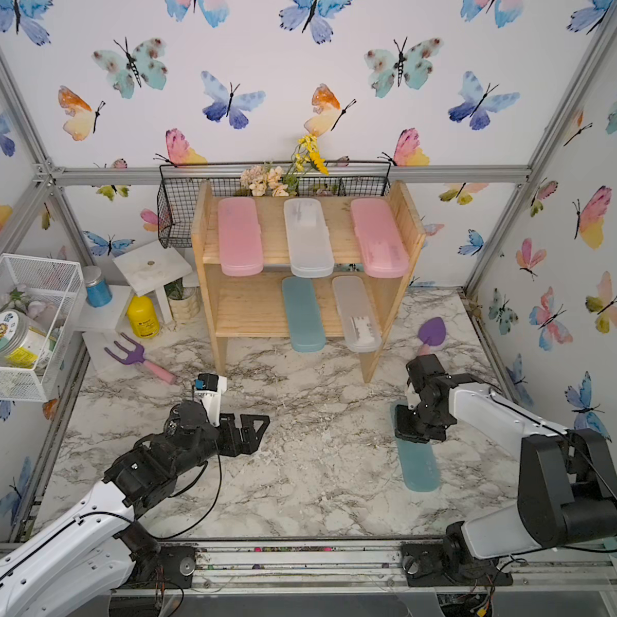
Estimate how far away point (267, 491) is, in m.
0.851
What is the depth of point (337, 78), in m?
0.826
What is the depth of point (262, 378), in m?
1.031
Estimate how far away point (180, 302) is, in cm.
109.7
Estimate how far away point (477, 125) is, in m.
0.895
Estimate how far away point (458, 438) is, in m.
0.924
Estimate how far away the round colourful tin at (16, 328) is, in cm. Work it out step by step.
Physical span ≈ 6.8 cm
Endpoints: (16, 309), (16, 348)
Span in pixels = 348 - 309 = 39 px
Focal length ≈ 390 px
Depth = focal length * physical span / span in pixels = 390 * 6.8 / 39 = 68.0 cm
